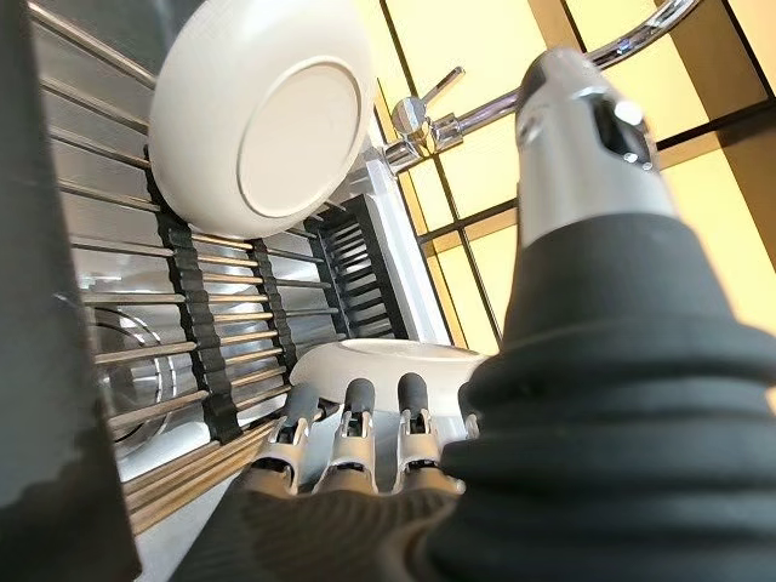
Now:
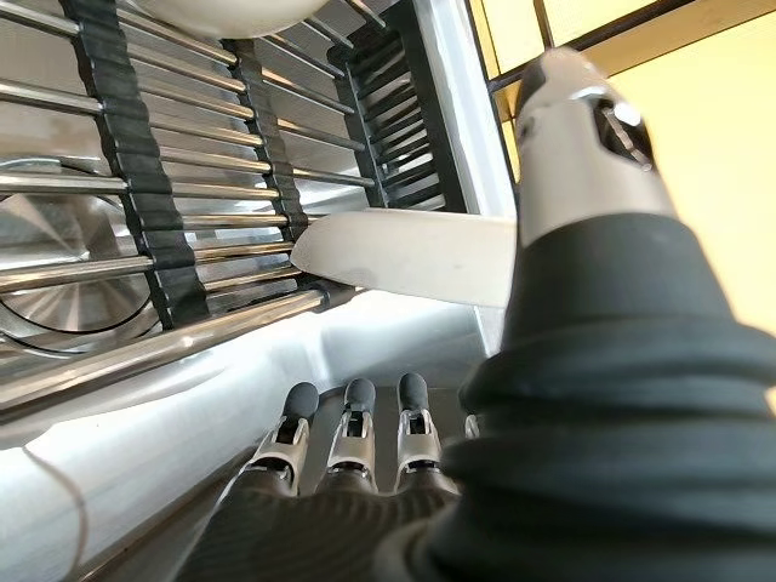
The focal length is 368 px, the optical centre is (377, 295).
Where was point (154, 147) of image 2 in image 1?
[211, 318]
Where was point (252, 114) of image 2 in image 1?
[261, 281]
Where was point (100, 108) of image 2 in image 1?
[183, 299]
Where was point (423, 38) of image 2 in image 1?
[371, 218]
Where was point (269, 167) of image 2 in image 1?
[272, 315]
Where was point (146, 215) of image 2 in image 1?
[206, 362]
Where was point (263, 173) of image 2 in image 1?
[267, 320]
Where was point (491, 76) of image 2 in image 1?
[420, 234]
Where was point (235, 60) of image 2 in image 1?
[251, 247]
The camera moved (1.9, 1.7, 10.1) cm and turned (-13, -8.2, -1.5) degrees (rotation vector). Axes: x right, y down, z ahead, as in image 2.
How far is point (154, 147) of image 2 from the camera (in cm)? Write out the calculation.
Same point in image 1: (211, 318)
Lens distortion: small
Without the rotation = (211, 318) rotated by (13, 8.2, 1.5) degrees = (270, 231)
Shift in x = 270 - 154 = 116 px
Pixels from centre = 270 - 377 = -107 px
Depth = (focal length * move right - pixels from centre * move ahead) / shift = (368 * 1.9 - (-107) * 10.1) / 116 = (699.2 - (-1080.7)) / 116 = 1779.9 / 116 = 15.3 cm
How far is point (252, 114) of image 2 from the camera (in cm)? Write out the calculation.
Same point in image 1: (261, 281)
Lens distortion: small
Without the rotation = (261, 281) rotated by (13, 8.2, 1.5) degrees = (315, 195)
Shift in y = 195 - 114 = 81 px
Pixels from centre = 195 - 295 = -100 px
Depth = (focal length * move down - pixels from centre * move ahead) / shift = (368 * 1.7 - (-100) * 10.1) / 81 = (625.6 - (-1010)) / 81 = 1635.6 / 81 = 20.2 cm
